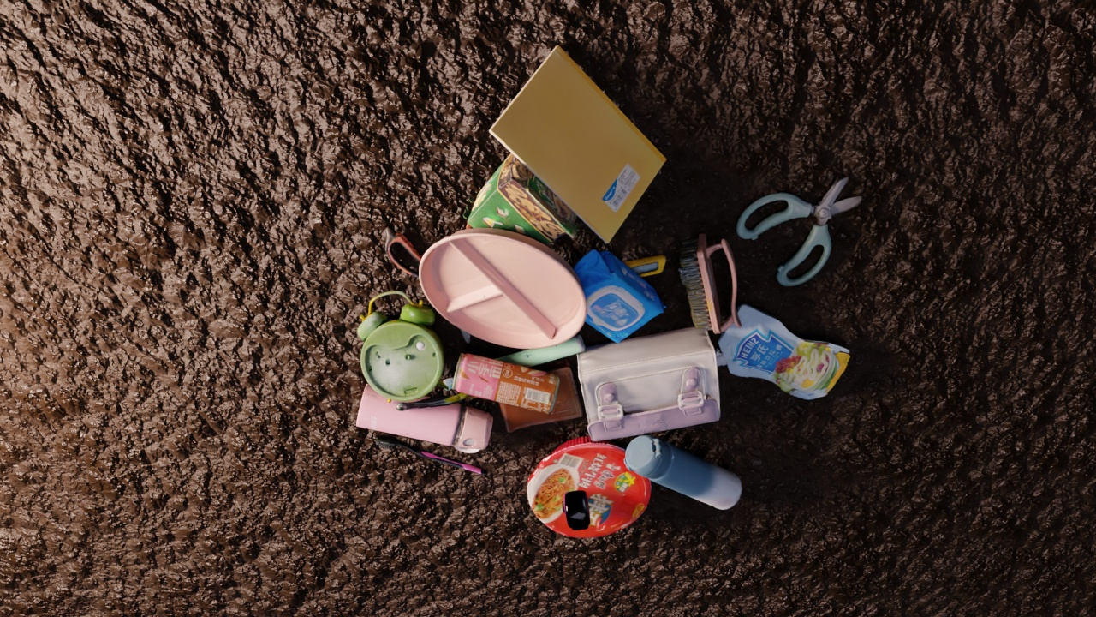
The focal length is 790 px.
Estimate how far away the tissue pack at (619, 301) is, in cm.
108.4
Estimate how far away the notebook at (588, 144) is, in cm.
97.6
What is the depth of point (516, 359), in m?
1.149
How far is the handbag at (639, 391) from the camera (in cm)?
115.5
